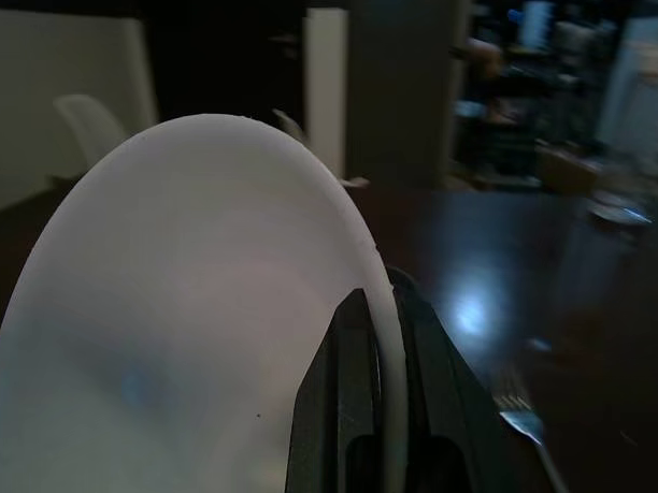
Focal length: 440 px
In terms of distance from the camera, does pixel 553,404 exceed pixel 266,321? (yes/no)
Yes.
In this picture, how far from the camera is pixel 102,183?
Around 12.8 cm.
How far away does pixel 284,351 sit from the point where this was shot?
Around 13.2 cm.
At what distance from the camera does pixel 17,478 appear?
Around 12.7 cm.
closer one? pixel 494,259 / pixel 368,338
Pixel 368,338.
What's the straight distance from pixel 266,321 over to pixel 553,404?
Around 25.1 cm.
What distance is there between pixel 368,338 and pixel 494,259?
Around 46.3 cm.
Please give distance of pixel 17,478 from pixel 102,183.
Around 9.0 cm.
